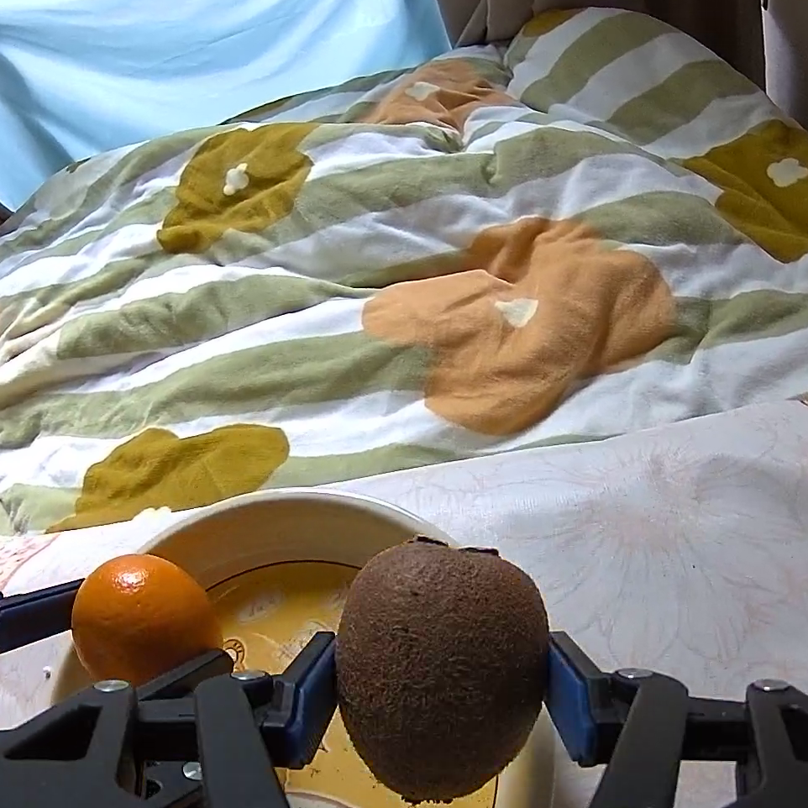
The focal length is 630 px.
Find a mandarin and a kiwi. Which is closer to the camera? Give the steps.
Mandarin: at (144, 616), depth ≈ 18.5 cm
Kiwi: at (443, 634), depth ≈ 11.7 cm
Comparison: 11.7 < 18.5
Answer: kiwi
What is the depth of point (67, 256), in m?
0.833
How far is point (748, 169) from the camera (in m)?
0.594
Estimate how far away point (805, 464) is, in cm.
23.0
